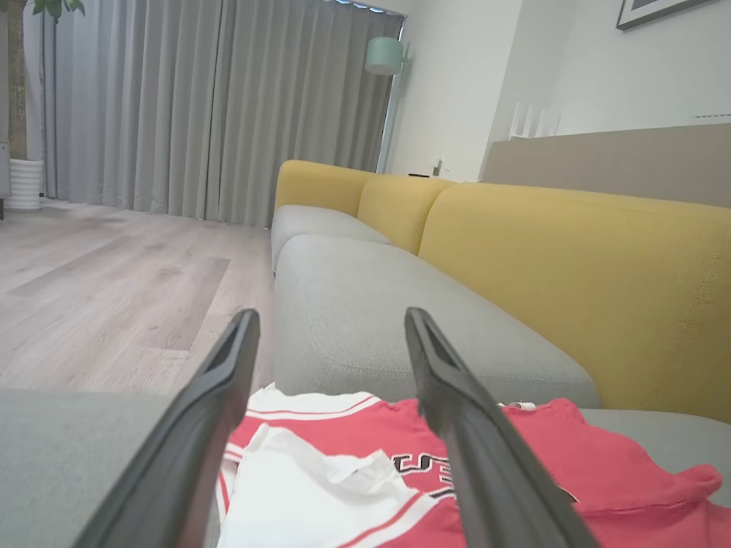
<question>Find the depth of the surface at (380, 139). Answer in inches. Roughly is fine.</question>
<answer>Close to 142 in.</answer>
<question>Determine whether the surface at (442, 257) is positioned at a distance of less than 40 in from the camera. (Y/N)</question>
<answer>N</answer>
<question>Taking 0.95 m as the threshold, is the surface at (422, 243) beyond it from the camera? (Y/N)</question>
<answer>Y</answer>
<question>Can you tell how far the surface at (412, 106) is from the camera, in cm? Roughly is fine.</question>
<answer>It's about 294 cm away.</answer>
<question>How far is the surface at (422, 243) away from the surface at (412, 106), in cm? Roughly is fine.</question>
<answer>~172 cm</answer>
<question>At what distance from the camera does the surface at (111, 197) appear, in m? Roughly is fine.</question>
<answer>That's 3.11 m.</answer>
